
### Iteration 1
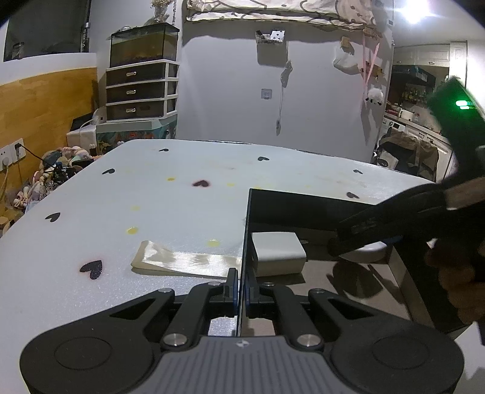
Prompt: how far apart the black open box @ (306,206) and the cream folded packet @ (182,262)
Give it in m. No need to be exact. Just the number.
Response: 0.15

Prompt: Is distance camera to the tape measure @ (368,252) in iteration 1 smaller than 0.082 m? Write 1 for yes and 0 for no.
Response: 0

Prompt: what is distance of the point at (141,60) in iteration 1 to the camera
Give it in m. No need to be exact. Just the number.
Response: 0.77


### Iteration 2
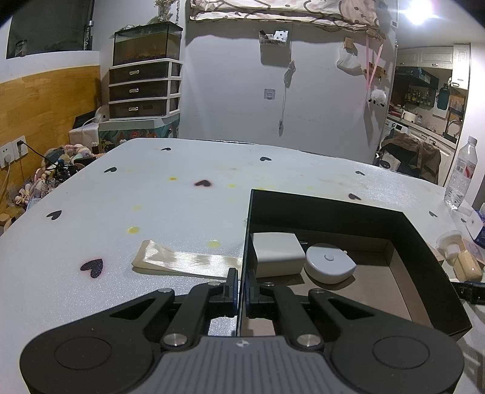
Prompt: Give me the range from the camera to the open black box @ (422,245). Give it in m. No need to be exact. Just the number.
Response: 0.19

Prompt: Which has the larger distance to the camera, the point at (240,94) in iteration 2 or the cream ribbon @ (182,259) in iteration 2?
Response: point at (240,94) in iteration 2

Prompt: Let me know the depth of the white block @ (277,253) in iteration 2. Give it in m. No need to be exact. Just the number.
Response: 0.21


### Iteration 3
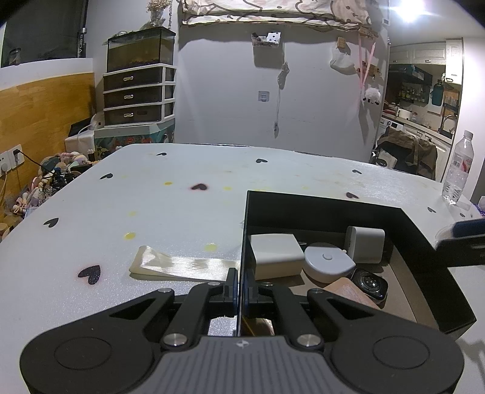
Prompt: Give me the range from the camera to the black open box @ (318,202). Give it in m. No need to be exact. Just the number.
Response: 0.23

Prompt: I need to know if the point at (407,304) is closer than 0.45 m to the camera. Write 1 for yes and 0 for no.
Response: 1

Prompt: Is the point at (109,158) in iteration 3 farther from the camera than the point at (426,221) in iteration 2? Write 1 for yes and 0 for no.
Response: 1

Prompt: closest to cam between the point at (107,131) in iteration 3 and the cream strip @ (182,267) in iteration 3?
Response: cream strip @ (182,267) in iteration 3

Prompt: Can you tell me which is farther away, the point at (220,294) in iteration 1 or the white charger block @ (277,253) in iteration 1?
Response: white charger block @ (277,253) in iteration 1

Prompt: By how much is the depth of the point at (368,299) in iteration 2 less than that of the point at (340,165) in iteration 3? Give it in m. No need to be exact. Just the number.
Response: 0.35

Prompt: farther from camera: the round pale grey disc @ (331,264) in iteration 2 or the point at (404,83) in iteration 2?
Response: point at (404,83) in iteration 2

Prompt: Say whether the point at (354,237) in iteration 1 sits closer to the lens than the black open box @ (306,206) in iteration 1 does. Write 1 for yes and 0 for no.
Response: 1

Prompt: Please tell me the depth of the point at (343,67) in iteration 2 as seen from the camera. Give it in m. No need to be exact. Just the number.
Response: 0.86

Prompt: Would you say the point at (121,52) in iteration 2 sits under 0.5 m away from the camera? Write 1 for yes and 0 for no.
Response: 0

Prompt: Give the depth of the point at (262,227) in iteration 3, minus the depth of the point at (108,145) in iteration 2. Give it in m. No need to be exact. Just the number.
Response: -0.65

